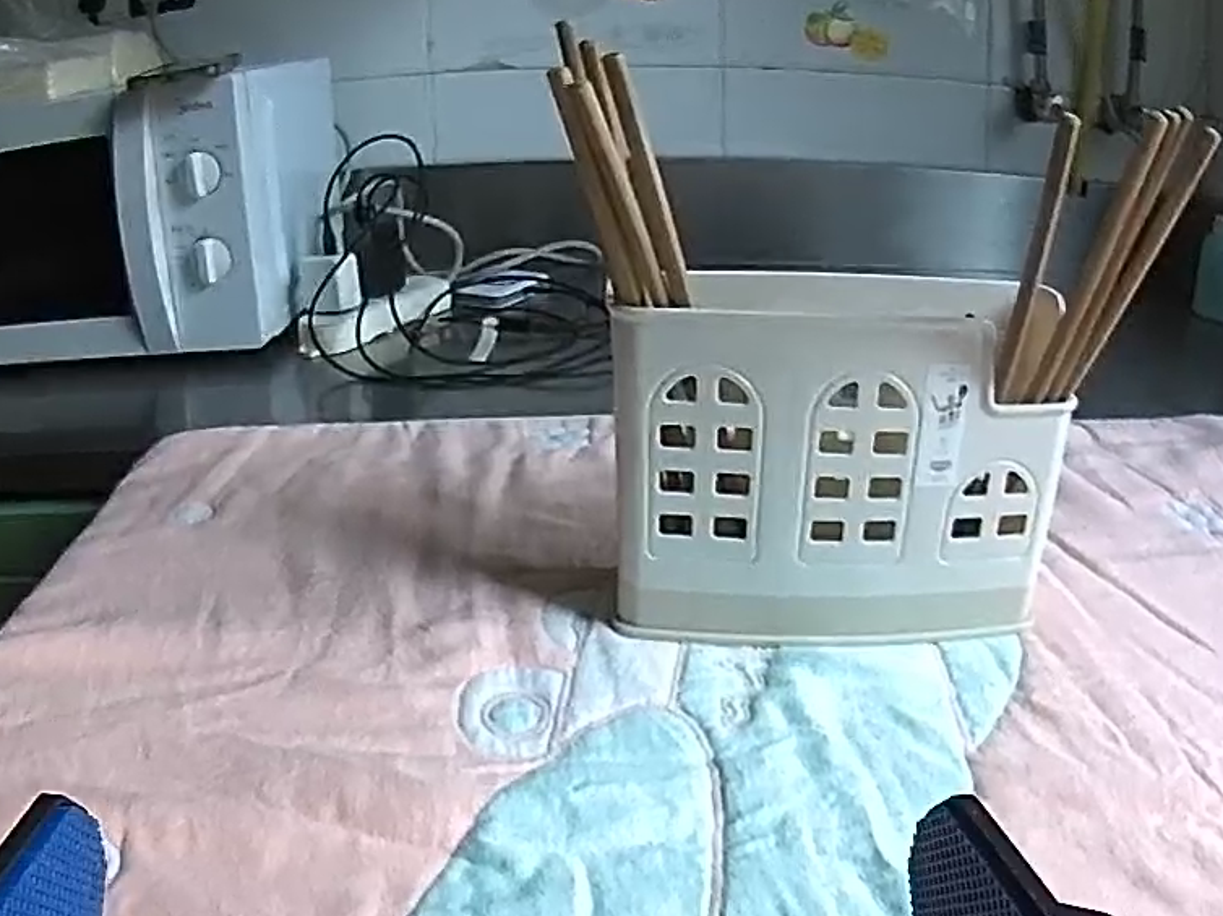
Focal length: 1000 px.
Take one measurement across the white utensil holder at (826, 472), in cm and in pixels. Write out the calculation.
True size: about 15.6 cm
Edges: (842, 274), (842, 641)
Apparent size = 641 - 274 = 367 px
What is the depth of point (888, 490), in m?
0.379
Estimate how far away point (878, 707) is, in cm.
36.8
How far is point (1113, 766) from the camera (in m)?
0.321
